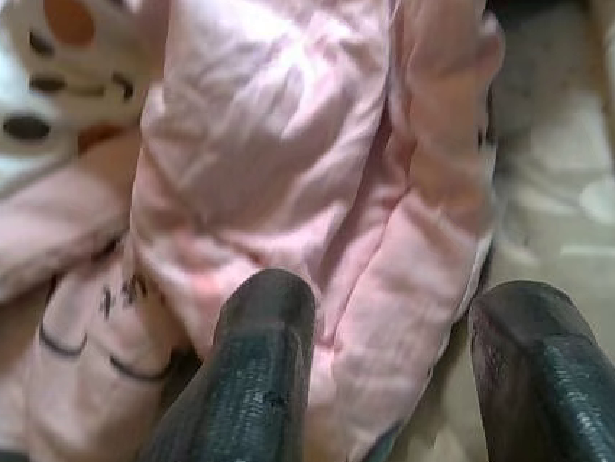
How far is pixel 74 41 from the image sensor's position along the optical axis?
0.31m

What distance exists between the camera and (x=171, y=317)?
271mm

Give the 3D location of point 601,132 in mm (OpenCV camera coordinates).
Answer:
(154, -52, 298)

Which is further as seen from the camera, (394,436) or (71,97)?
(71,97)

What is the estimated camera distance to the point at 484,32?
0.26 metres

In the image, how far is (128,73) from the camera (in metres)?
0.31

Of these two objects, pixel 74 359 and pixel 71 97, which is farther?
pixel 71 97

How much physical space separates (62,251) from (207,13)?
13.3cm

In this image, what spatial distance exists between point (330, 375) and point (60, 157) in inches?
7.26

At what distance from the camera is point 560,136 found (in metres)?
0.30

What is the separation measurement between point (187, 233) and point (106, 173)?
0.237ft

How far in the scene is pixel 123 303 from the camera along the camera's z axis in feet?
0.92

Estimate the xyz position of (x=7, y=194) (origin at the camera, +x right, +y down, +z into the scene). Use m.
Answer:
(-0.153, -0.018, 0.309)

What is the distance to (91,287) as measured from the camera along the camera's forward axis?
0.29 metres

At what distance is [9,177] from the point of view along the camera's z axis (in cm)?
31.0

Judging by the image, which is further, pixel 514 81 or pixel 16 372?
pixel 514 81

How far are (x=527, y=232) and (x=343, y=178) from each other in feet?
0.32

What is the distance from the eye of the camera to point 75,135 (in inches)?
12.50

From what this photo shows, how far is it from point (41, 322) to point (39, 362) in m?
0.02

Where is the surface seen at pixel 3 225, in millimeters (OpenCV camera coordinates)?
(-150, -2, 297)

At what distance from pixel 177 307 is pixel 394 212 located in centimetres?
11.4
